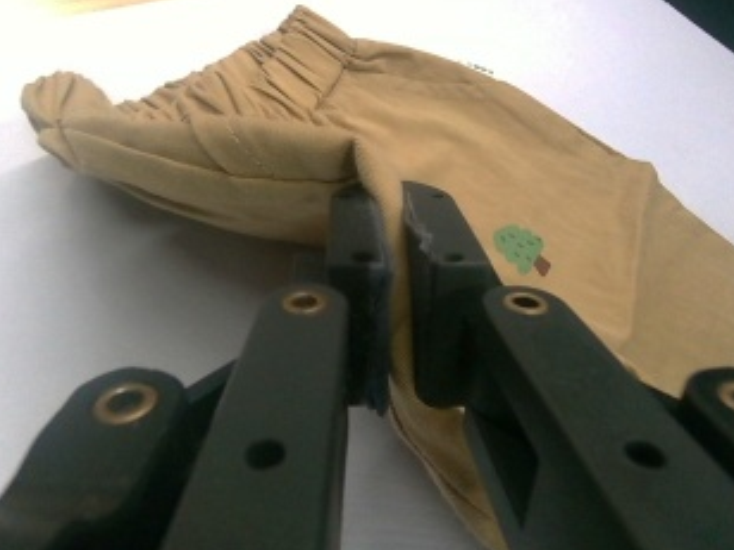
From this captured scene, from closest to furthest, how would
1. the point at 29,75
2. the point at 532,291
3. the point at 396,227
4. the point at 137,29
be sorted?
the point at 532,291 → the point at 396,227 → the point at 29,75 → the point at 137,29

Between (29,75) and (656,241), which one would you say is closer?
(29,75)

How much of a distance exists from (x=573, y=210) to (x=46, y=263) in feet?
0.81

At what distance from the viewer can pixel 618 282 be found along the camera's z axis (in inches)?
10.26

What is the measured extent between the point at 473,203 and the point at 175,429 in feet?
0.70

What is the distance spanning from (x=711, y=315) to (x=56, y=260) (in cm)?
30.4

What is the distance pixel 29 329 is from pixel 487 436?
154 mm

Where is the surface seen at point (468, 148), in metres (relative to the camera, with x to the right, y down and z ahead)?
(0.053, -0.067, 0.274)

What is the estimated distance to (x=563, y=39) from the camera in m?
0.40

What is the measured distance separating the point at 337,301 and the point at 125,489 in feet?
0.13

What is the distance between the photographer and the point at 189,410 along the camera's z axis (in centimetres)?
6.7

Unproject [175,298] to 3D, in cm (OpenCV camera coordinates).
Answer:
(-7.1, 0.9, 18.7)

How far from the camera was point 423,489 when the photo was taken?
0.18 m

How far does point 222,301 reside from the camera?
193 mm

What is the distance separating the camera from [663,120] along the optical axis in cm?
37.6

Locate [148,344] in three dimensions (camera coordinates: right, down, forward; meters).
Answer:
(-0.075, 0.024, 0.175)

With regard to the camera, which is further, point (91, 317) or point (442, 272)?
point (91, 317)

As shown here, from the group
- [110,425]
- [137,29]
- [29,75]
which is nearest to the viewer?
[110,425]

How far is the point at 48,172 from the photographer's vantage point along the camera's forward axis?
0.20m

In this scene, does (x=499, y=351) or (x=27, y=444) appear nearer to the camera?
(x=499, y=351)

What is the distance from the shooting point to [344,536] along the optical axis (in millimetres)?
159

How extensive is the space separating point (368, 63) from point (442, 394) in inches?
8.92

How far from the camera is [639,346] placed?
0.24 meters
